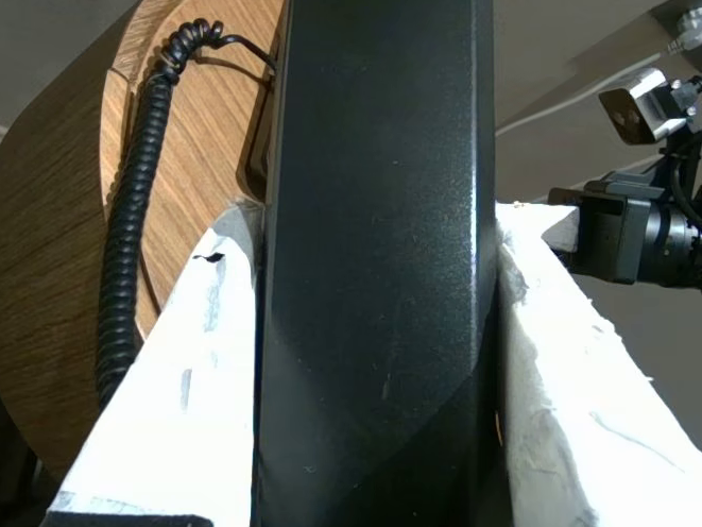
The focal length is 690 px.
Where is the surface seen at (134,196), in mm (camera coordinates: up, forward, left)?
(32, 321, 102)

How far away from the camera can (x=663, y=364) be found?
0.991 m

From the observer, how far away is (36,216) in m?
0.351

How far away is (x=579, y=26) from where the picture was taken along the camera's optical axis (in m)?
0.763

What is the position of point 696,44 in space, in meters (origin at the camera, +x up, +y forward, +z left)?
(0.232, 0.753, -0.365)

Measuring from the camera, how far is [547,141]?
102.7 centimetres

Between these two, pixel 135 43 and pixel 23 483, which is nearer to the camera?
pixel 135 43

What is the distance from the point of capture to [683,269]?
0.434 metres

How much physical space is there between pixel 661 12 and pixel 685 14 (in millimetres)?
25

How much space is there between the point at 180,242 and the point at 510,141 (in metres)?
0.747

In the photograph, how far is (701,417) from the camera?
939mm

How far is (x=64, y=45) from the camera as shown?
67.1 centimetres

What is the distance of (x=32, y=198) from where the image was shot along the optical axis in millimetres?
356

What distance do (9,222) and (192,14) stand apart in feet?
0.519

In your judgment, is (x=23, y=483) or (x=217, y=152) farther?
(x=23, y=483)

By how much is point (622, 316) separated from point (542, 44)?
457mm

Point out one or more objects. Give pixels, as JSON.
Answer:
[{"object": "handset", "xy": [382, 190]}]
